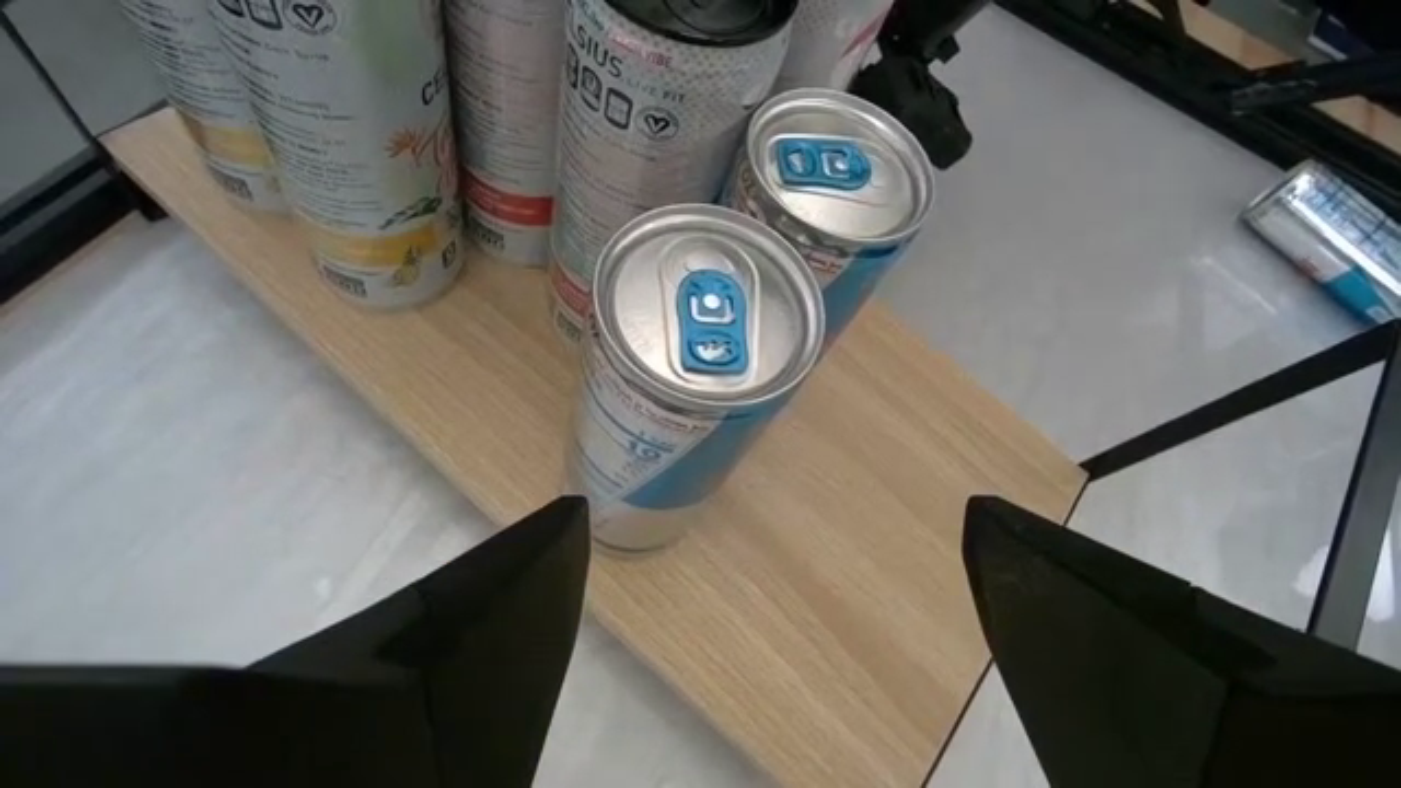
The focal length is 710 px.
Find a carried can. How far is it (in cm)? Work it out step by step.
Location: (835, 171)
Opposite edges: (747, 142), (899, 260)
Size in the image = √((899 − 747)² + (260 − 142)²) = 192 px
Actual size ≈ 4.8 cm
Depth = focal length × actual size / size in the image = 710 × 4.8 / 192 = 17.8 cm
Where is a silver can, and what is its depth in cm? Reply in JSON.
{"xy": [1321, 222], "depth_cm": 48.6}
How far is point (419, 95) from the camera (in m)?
0.199
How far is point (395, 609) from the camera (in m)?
0.068
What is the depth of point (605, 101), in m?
0.172
